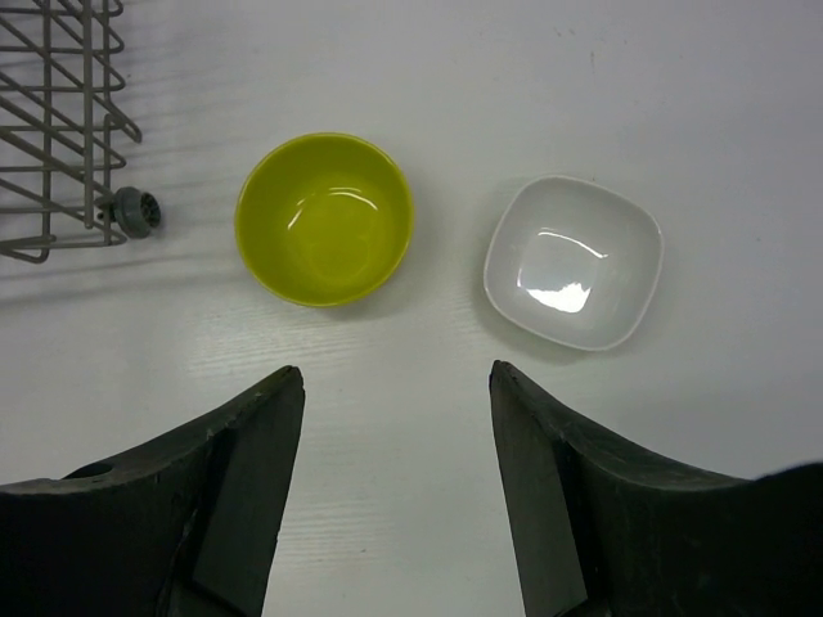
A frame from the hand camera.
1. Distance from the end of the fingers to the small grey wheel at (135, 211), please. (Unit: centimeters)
27.5 cm
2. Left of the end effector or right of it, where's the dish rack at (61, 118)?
Left
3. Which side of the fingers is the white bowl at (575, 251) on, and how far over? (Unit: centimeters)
11.7 cm right
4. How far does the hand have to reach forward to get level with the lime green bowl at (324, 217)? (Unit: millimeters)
201 mm
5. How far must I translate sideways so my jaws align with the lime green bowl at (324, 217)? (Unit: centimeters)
5.7 cm left
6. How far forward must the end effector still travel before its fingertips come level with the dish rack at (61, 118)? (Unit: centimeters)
26.1 cm
